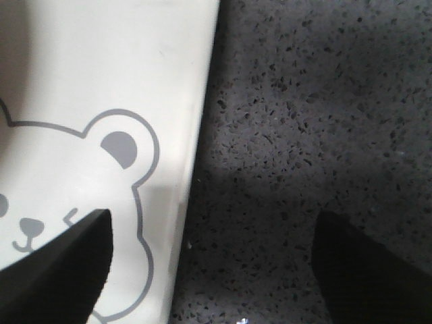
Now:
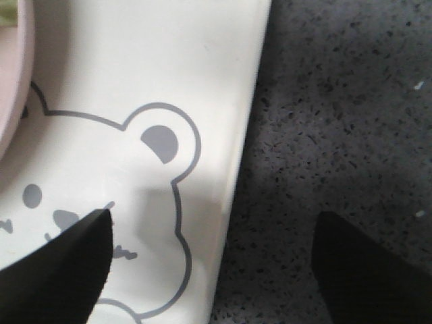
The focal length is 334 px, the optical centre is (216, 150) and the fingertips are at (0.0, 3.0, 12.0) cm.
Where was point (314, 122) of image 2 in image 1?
[269, 122]
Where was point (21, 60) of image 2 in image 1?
out of view
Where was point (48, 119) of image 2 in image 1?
[11, 130]
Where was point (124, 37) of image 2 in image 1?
[83, 46]
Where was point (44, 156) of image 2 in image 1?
[11, 165]
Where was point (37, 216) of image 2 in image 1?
[4, 225]
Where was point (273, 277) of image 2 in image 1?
[235, 276]
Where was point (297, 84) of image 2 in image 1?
[251, 85]
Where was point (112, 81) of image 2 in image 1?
[72, 89]
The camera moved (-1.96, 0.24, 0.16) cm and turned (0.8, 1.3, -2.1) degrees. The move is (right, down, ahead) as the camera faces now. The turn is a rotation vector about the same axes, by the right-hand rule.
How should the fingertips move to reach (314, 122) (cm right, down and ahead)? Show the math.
In image 1: (269, 122)
Lens distortion: small
Without the rotation = (269, 122) rotated by (-0.8, -1.3, 2.1) degrees = (262, 129)
Disparity in x = 262 - 314 = -52 px
Pixels from centre = 262 - 216 = 46 px
Depth = (focal length * move right - pixels from centre * move ahead) / disparity = (334 * (-1.96) - 46 * 0.16) / (-52) = (-654.64 - 7.36) / (-52) = -662 / (-52) = 12.7 cm
Right of the camera = (x - centre x) * depth / focal length = (314 - 216) * 12.7 / 334 = 3.7 cm
Down from the camera = (y - centre y) * depth / focal length = (122 - 150) * 12.7 / 334 = -1.1 cm
Offset = (right, down, depth) - fingertips = (3.7, -1.1, 12.7) - (0.0, 3.0, 12.0) = (3.7, -4.1, 0.7) cm
Between the fingers? no
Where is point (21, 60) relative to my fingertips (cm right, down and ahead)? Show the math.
In image 1: out of view, so can't triangulate
Depth by eye: about 12.0 cm
Right of the camera = (x - centre x) * depth / focal length = (21 - 216) * 12.0 / 334 = -7.0 cm
Down from the camera = (y - centre y) * depth / focal length = (60 - 150) * 12.0 / 334 = -3.2 cm
Offset = (right, down, depth) - fingertips = (-7.0, -3.2, 12.0) - (0.0, 3.0, 12.0) = (-7.0, -6.2, 0.0) cm
Between the fingers? no
